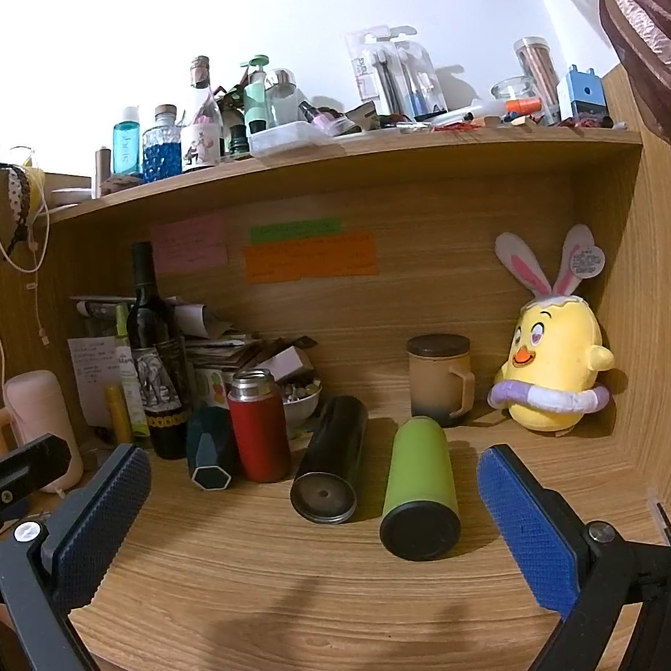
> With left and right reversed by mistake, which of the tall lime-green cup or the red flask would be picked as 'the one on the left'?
the tall lime-green cup
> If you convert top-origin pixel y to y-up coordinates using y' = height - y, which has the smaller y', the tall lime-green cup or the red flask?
the tall lime-green cup
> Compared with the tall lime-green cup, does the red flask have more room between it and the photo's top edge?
no
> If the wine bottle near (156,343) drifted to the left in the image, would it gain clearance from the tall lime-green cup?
yes
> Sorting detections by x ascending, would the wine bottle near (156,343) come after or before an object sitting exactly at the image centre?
before
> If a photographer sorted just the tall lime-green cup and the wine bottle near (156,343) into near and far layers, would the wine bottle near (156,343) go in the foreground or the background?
the background
